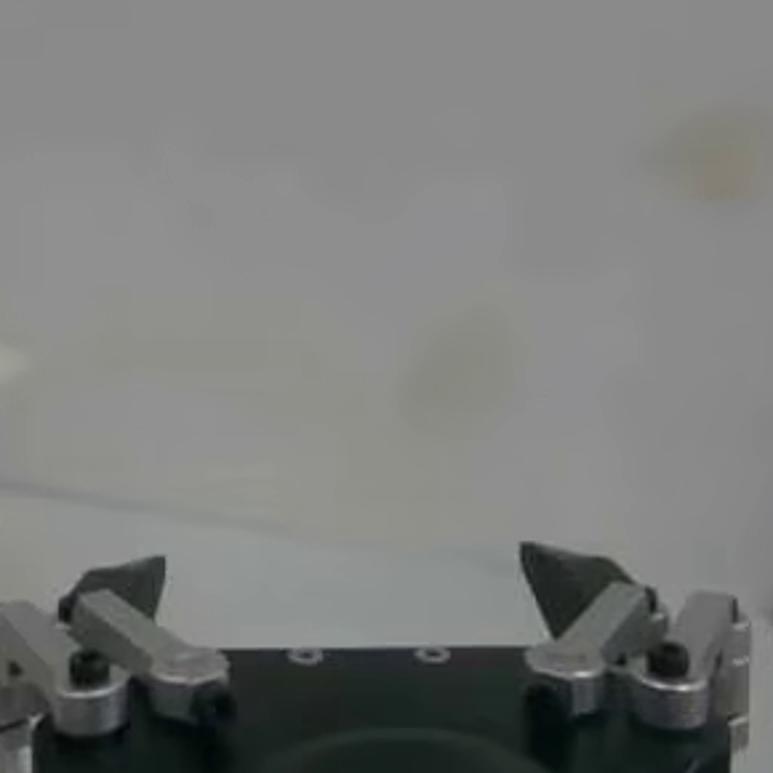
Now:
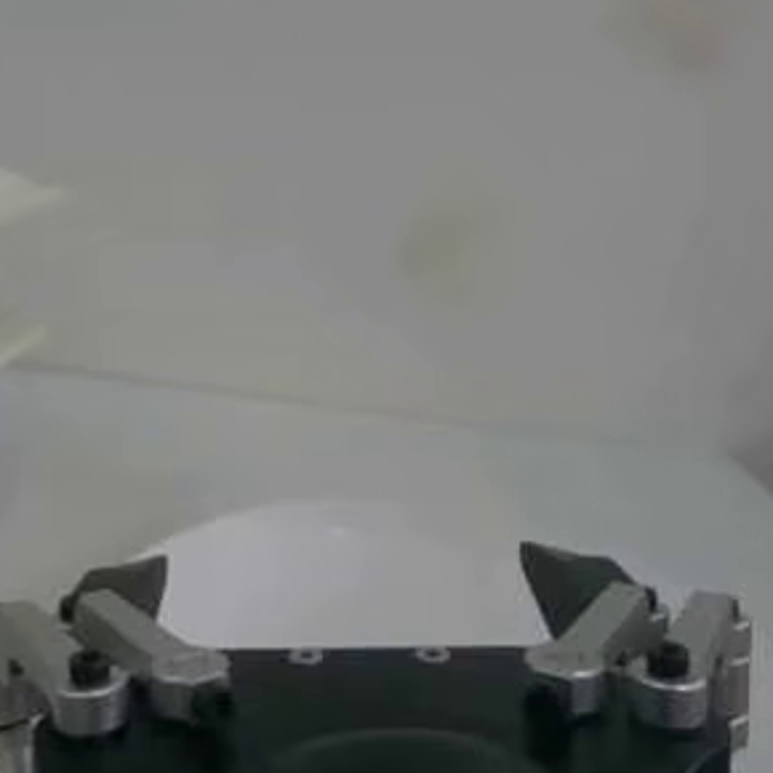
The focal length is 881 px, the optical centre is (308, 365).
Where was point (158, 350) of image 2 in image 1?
[159, 478]
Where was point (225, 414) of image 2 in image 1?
[224, 551]
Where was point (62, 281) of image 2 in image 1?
[65, 403]
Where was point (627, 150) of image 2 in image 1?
[653, 293]
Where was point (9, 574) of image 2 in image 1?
out of view
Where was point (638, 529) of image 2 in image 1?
hidden
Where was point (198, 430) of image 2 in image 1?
[194, 571]
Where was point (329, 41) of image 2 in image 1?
[345, 172]
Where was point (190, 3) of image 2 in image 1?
[206, 131]
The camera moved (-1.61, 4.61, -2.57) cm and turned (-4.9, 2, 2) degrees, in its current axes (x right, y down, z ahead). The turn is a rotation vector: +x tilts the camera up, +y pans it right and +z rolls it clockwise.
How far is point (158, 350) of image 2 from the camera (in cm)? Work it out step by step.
Match in image 1: (159, 478)
Lens distortion: small
Corrected for the turn = (159, 478) rotated by (4.9, -2, -2) degrees = (131, 408)
Disparity in y = 408 − 350 = 58 px
Pixels from centre = 408 − 365 = 43 px
Depth = (focal length × move down − pixels from centre × move ahead) ÷ disparity = (881 × 4.61 − 43 × (-2.57)) ÷ 58 = (4061.41 − (-110.51)) ÷ 58 = 4171.92 ÷ 58 = 71.9 cm
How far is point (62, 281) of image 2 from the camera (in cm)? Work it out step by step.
Match in image 1: (65, 403)
Lens distortion: small
Corrected for the turn = (65, 403) rotated by (4.9, -2, -2) degrees = (32, 337)
Disparity in y = 337 − 281 = 56 px
Pixels from centre = 337 − 365 = -28 px
Depth = (focal length × move down − pixels from centre × move ahead) ÷ disparity = (881 × 4.61 − (-28) × (-2.57)) ÷ 56 = (4061.41 − 71.96) ÷ 56 = 3989.45 ÷ 56 = 71.2 cm
